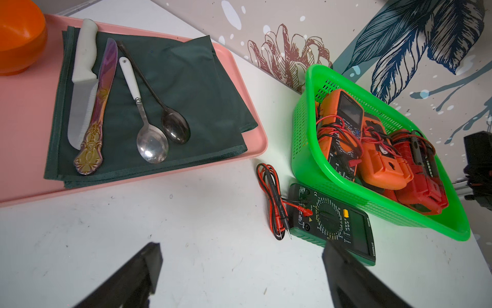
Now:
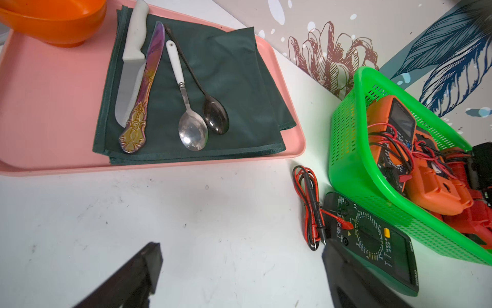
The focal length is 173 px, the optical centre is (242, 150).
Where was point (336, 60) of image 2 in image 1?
[293, 59]
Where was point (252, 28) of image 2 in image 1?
[208, 36]
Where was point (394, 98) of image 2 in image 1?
[342, 91]
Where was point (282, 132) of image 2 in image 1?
[243, 134]
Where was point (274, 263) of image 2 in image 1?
[242, 257]
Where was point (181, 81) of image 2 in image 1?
[137, 96]
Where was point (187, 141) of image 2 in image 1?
[149, 154]
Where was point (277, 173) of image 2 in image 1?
[242, 173]
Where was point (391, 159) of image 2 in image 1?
[342, 146]
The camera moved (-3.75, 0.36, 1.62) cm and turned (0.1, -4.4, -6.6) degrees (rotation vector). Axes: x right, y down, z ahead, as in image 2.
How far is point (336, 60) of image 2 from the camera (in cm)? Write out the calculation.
Match in image 1: (293, 59)
Lens distortion: small, but non-square pixels can throw off triangulation
Depth by eye ≈ 43.2 cm
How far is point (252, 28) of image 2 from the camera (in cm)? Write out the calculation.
Match in image 1: (208, 36)
Lens distortion: small, but non-square pixels can throw off triangulation
Depth by eye ≈ 34.1 cm
